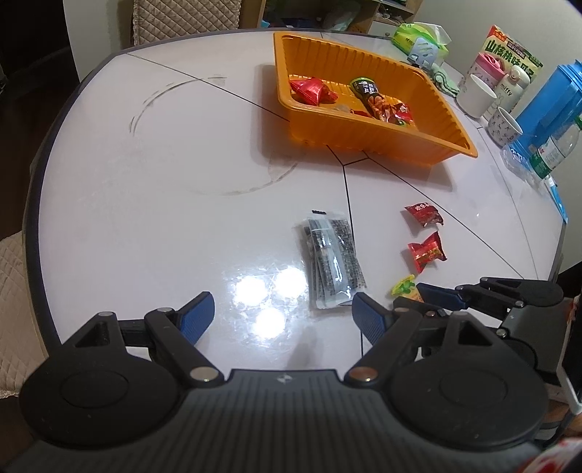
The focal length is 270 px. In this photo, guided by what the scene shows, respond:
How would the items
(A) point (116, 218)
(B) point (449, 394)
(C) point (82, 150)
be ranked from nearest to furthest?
(B) point (449, 394), (A) point (116, 218), (C) point (82, 150)

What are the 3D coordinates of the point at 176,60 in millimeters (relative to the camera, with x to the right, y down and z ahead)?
(-177, -279, 356)

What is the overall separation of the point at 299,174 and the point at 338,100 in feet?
0.564

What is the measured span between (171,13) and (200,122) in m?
0.858

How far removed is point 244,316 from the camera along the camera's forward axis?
0.208m

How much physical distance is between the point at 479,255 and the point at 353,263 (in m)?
0.217

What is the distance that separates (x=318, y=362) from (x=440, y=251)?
17.4cm

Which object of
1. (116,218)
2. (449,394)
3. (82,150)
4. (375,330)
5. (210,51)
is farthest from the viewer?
(210,51)

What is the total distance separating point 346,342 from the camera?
215mm

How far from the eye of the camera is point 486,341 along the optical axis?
0.214 feet

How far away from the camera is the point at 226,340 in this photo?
7.74 inches

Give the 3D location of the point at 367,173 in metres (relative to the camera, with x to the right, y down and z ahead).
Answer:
(0.100, -0.068, 0.312)

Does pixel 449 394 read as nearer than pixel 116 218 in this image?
Yes

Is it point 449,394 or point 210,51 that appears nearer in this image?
point 449,394

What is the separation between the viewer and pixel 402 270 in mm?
260

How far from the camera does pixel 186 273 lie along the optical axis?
21.4cm

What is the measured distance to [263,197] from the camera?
0.867 feet

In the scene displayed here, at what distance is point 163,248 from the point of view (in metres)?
0.219

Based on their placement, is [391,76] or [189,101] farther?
[391,76]

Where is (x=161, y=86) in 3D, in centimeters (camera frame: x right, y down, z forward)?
(-17.4, -20.4, 31.8)

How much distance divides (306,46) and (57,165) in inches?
15.07

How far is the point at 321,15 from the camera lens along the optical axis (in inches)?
45.04

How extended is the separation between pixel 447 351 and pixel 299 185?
236 millimetres
